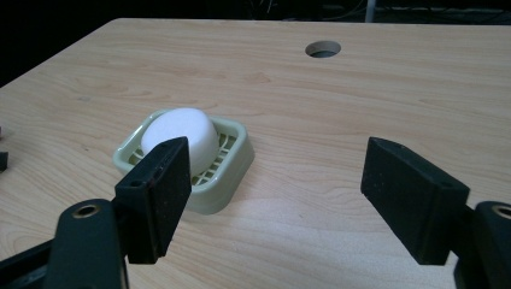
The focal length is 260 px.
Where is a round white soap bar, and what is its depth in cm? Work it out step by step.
Location: (187, 123)
Endpoints: (151, 123), (217, 152)
Apparent size = sqrt((217 - 151)**2 + (152 - 123)**2) = 72 px
Real size ~ 6.7 cm
Depth = focal length * real size / apparent size = 260 * 6.7 / 72 = 24.2 cm
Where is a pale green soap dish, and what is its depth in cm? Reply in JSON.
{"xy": [215, 183], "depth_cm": 20.8}
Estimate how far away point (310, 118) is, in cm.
28.3
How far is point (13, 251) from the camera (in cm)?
23.7
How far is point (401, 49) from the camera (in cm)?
33.9
